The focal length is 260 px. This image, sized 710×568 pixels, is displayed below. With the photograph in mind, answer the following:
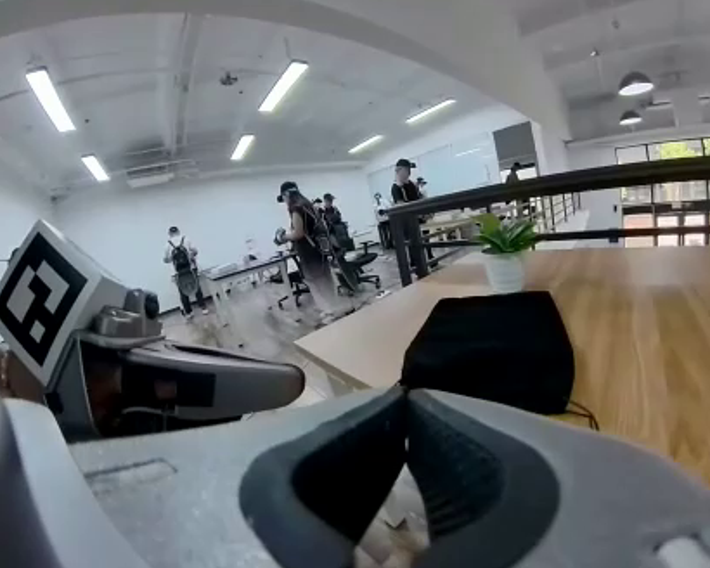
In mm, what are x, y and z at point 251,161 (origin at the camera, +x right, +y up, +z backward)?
(-2303, 2583, -5284)

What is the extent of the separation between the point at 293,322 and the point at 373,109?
4229 mm

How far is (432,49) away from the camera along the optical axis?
147.9 centimetres

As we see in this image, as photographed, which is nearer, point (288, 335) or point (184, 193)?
point (288, 335)

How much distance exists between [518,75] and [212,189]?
589.6cm

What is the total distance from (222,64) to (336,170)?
3.443m

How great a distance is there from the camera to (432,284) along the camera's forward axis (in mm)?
737

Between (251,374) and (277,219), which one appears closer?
(251,374)

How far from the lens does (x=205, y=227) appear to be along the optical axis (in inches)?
201.35

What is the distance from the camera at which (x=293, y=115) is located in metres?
4.369

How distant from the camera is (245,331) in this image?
3.261 m

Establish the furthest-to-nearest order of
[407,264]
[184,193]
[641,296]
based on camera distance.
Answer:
[184,193] → [407,264] → [641,296]

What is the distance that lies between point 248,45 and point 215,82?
2.792ft

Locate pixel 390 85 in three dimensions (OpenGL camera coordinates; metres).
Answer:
(0.500, 3.398, -3.758)

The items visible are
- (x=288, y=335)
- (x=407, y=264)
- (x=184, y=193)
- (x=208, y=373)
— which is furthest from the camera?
(x=184, y=193)

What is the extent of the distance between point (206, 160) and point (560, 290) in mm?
6263

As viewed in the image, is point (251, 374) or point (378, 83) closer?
point (251, 374)

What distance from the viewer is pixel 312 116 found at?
4.531 meters

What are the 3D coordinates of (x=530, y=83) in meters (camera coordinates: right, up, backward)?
(2.542, 3.018, -2.717)

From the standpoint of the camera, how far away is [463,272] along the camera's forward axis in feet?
2.526

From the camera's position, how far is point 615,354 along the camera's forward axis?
235mm

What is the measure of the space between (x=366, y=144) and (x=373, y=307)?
5734 millimetres

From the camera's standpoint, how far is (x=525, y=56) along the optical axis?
8.261 ft
